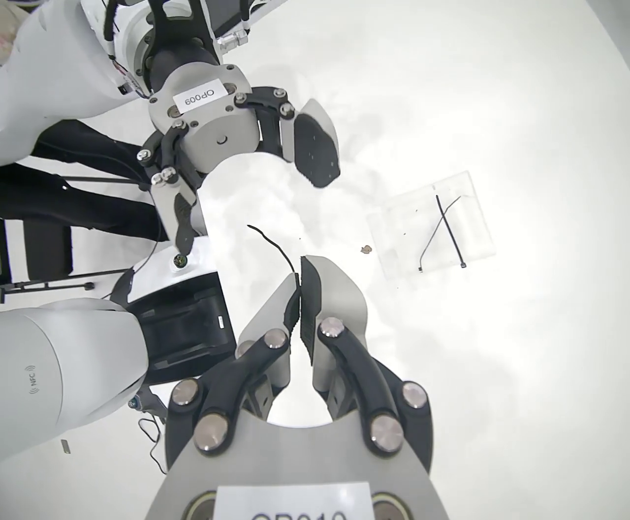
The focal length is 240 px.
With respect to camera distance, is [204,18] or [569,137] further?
[569,137]

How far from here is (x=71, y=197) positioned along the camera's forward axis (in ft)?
2.263

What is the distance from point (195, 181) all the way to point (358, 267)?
0.220 metres

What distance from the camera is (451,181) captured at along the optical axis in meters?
0.284

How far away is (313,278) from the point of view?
0.105 metres

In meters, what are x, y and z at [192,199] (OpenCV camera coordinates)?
(-0.088, -0.038, 0.173)

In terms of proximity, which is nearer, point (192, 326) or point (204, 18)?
point (204, 18)

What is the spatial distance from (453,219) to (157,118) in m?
0.307

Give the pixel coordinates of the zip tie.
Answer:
(276, 245)

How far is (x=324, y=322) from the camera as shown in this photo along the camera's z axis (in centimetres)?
8.5

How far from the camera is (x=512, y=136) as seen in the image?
263 mm

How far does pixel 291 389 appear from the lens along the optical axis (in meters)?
0.343

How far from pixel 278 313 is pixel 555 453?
38.4 cm

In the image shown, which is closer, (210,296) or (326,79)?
(326,79)

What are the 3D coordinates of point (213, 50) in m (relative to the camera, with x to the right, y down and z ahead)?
(-0.082, -0.166, 0.187)

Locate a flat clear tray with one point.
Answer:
[473,196]

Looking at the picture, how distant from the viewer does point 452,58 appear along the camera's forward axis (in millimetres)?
284

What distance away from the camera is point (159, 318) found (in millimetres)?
720

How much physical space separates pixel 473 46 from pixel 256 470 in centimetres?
43.7
